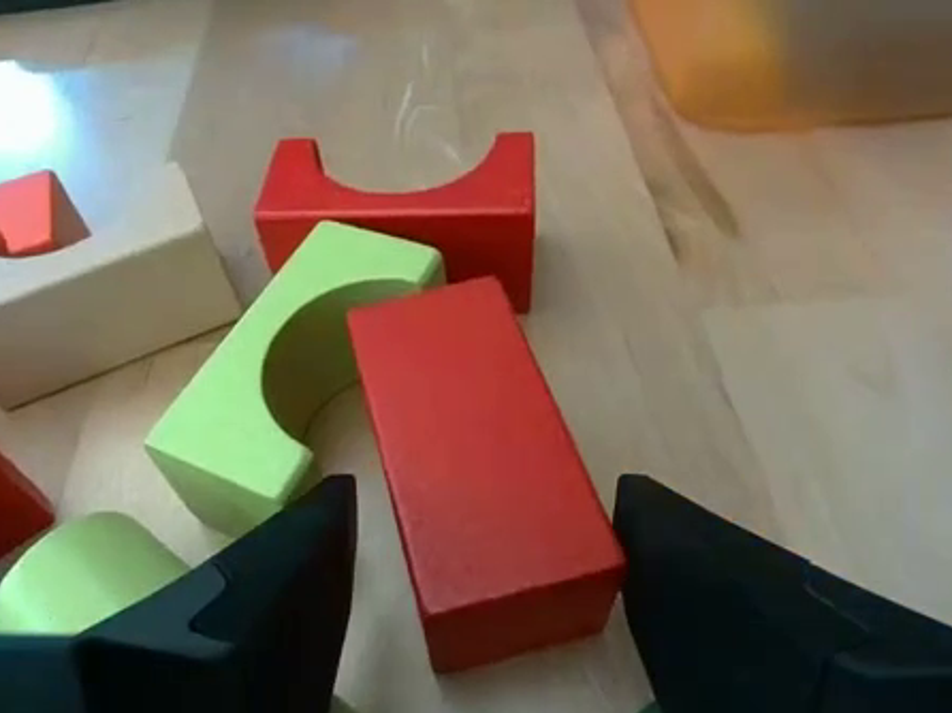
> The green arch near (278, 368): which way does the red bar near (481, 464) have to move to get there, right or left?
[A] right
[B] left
B
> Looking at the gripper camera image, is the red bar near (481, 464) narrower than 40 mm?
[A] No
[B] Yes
B
